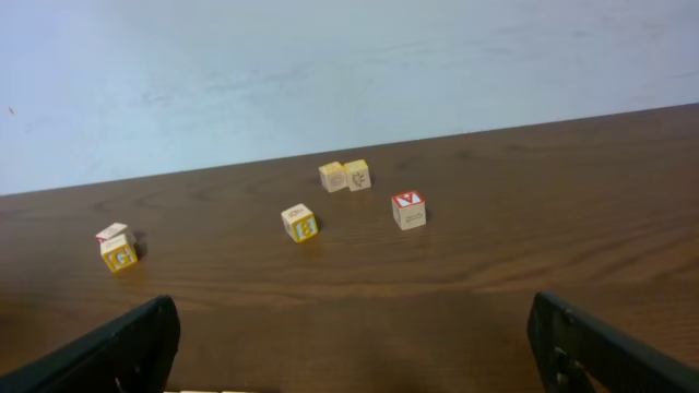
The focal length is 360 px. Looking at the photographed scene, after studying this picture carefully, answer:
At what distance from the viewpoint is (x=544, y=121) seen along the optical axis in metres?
0.553

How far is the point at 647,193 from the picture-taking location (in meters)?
0.376

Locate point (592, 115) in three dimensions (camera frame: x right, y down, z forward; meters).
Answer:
(0.380, -0.124, 0.542)

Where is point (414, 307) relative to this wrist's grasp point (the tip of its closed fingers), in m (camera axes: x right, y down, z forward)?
(0.059, 0.062, 0.210)

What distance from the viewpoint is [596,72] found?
1.676 ft

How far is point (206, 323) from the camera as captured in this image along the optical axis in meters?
0.331

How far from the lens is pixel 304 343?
294mm

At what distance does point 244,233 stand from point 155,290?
0.118 metres

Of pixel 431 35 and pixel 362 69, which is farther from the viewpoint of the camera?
pixel 362 69

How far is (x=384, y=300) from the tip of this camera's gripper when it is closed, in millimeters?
232

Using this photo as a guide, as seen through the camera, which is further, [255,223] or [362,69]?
[362,69]

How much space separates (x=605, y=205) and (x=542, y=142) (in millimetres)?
167

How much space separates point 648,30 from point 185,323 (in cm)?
67.8

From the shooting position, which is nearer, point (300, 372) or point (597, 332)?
point (597, 332)

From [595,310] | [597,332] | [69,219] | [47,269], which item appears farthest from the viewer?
[69,219]

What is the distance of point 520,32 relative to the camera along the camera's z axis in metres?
0.492

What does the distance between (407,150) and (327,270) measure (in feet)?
0.925

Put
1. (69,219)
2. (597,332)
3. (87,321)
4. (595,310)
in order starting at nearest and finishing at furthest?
(597,332)
(595,310)
(87,321)
(69,219)

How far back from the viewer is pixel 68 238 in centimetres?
52.8

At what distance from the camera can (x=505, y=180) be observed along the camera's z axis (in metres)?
0.446

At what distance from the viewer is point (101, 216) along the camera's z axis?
0.569 meters

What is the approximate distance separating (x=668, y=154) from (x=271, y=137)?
556 millimetres

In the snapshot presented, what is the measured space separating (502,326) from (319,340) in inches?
5.76

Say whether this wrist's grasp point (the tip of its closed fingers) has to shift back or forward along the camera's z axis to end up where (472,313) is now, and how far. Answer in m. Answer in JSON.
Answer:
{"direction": "forward", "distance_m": 0.193}

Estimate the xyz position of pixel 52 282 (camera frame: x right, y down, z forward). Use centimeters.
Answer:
(-36.5, 10.8, 43.6)

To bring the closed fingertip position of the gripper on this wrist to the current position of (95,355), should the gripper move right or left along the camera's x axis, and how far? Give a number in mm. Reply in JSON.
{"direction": "left", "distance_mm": 47}

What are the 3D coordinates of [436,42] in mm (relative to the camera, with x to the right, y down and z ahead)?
(129, -220, 508)
